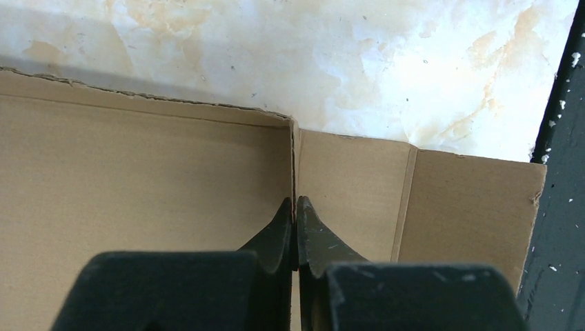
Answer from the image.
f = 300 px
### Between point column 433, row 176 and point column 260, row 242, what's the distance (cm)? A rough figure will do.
11 centimeters

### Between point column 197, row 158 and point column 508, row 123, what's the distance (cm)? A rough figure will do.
17 centimeters

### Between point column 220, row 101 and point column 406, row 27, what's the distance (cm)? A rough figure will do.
11 centimeters

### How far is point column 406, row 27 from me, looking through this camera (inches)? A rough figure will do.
6 inches

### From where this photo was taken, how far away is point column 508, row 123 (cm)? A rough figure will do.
16 centimeters

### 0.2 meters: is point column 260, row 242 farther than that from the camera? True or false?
false

